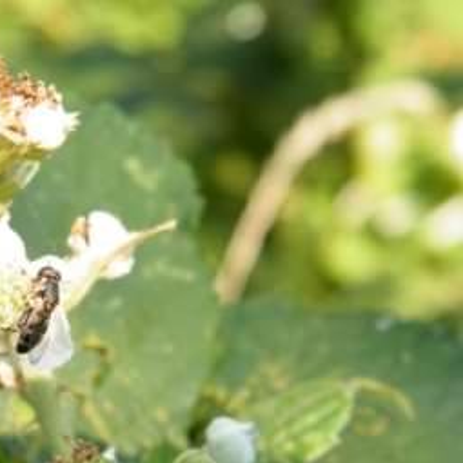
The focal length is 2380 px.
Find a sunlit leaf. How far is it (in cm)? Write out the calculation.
Location: (133, 307)
Opposite edges: (100, 108), (155, 442)
Size in the image = sqrt((155 - 100)^2 + (442 - 108)^2) = 338 px
Real size ≈ 4.2 cm
Distance from the camera = focal length * real size / size in the image = 2380 * 4.2 / 338 = 29.6 cm
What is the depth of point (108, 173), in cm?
30.0
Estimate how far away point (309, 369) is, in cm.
31.3
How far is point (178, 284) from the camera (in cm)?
29.8
